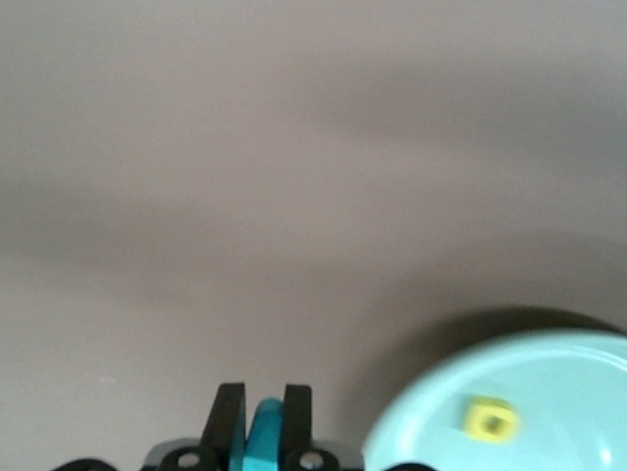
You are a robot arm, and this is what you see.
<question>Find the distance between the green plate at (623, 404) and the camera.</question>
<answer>29.4 cm</answer>
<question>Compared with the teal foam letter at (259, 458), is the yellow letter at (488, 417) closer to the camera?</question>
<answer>no</answer>
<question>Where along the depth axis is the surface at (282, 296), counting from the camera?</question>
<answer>28.4 cm</answer>
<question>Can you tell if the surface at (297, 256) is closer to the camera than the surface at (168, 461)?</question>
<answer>no</answer>
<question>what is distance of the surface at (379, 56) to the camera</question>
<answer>23.4 cm</answer>
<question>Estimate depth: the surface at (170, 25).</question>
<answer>23.1 cm</answer>
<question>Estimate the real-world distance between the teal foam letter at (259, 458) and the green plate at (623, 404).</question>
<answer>22.7 cm</answer>
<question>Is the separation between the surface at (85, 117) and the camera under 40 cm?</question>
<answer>yes</answer>
